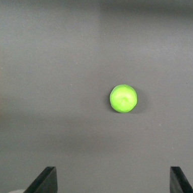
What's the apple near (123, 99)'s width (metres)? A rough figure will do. roughly 0.08 m
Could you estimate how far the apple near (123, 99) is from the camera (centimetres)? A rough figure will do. roughly 51 cm
